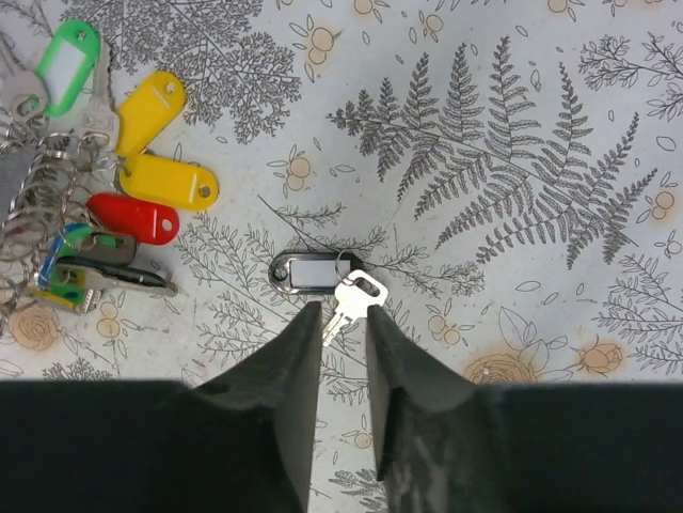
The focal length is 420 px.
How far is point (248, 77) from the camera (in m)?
0.197
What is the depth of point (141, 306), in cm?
21.9
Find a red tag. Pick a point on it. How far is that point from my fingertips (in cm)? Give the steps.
Where the fingertips would meet: pixel (343, 313), depth ≈ 14.9 cm
Red tag: pixel (153, 223), depth ≈ 20.7 cm
Forward = object depth - fingertip depth = 20.7 - 14.9 = 5.8 cm
Right of the fingertips ≈ -9.5 cm
Down from the fingertips ≈ -3.7 cm
Distance = √(forward² + right² + down²) = √(5.8² + (-9.5)² + (-3.7)²) = 11.7 cm
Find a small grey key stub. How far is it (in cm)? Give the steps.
Pixel: (354, 299)
Opposite edges: (335, 290), (356, 319)
Span in pixels = √((356 - 335)² + (319 - 290)²) = 36 px
Real span ≈ 1.8 cm
Distance from the camera = focal length × real span / span in pixels = 420 × 1.8 / 36 = 21.0 cm
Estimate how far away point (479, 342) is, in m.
0.215
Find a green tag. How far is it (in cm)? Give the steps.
Pixel: (69, 58)
Opposite edges: (49, 99), (87, 23)
Span in pixels = √((87 - 49)² + (99 - 23)²) = 85 px
Real span ≈ 4.1 cm
Distance from the camera = focal length × real span / span in pixels = 420 × 4.1 / 85 = 20.3 cm
